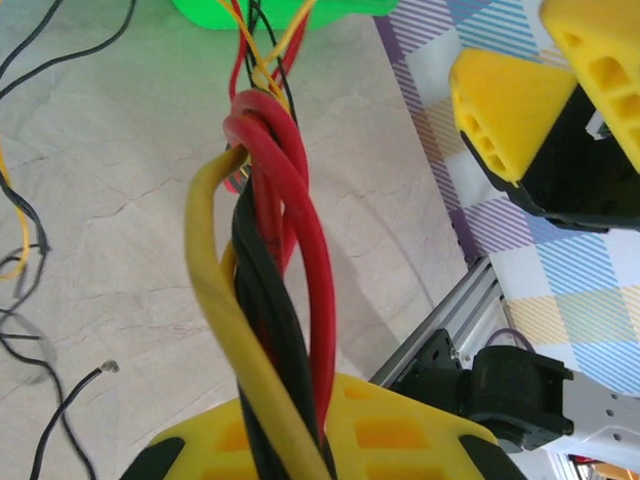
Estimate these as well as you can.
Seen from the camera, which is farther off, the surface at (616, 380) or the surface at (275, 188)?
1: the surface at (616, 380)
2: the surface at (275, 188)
1
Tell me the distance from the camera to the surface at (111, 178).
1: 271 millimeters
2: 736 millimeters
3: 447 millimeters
1
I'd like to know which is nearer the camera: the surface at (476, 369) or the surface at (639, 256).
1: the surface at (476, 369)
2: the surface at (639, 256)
1
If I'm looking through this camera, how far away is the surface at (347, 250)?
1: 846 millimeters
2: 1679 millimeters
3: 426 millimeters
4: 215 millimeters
3
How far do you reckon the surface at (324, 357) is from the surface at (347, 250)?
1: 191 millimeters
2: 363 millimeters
2
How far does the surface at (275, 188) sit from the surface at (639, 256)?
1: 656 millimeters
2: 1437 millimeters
1
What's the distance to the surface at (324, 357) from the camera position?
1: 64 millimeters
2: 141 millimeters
1
